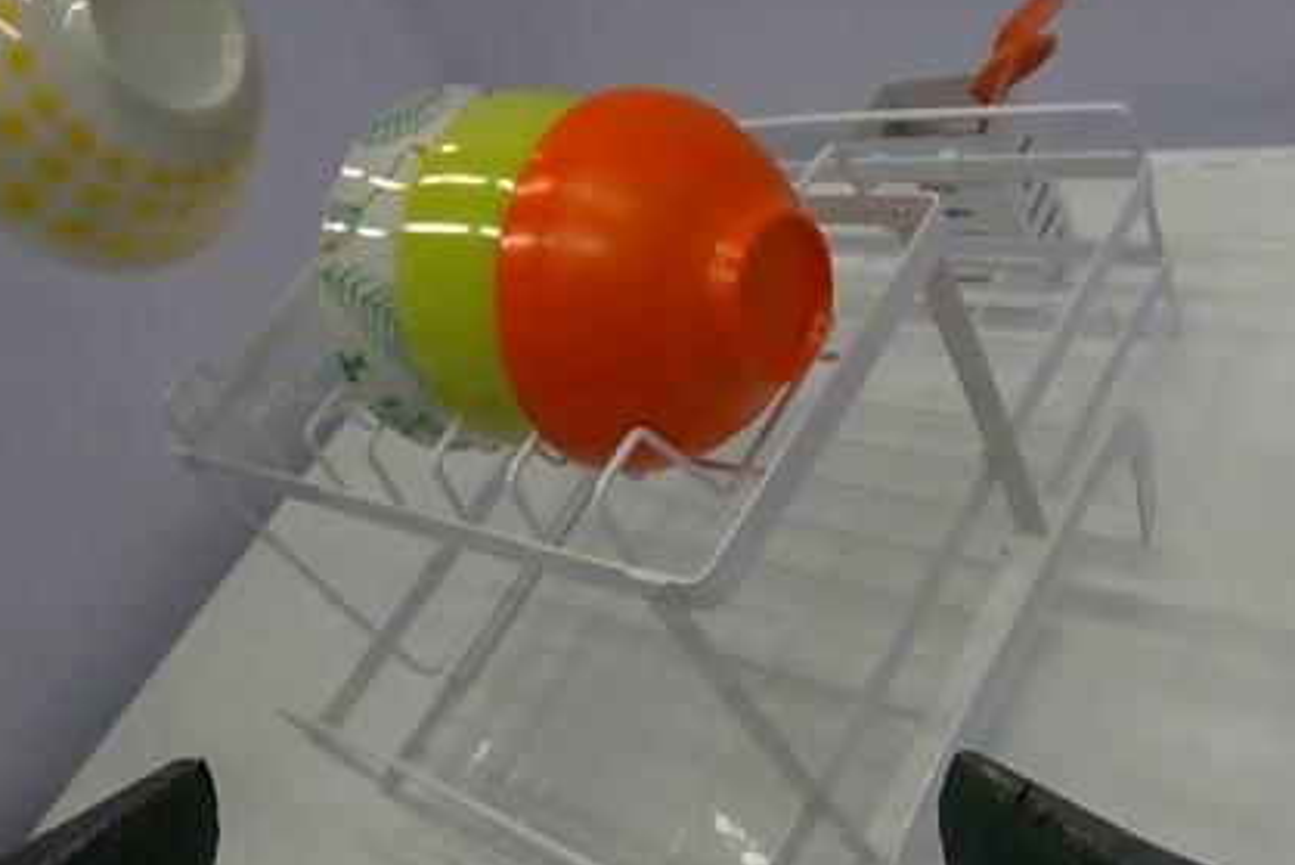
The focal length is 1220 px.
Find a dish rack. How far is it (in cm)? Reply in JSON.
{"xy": [748, 795], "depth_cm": 57.5}
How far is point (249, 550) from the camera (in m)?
0.928
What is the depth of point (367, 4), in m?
0.964
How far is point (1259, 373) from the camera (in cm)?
56.9
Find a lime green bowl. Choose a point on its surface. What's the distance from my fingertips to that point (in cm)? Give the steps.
Where the fingertips would meet: at (580, 746), depth ≈ 14.9 cm
Lime green bowl: at (447, 261), depth ≈ 34.2 cm
Forward = object depth − fingertip depth = 34.2 − 14.9 = 19.3 cm
Right of the fingertips ≈ -3.9 cm
Down from the fingertips ≈ -11.3 cm
Total distance = √(forward² + right² + down²) = √(19.3² + (-3.9)² + (-11.3)²) = 22.7 cm
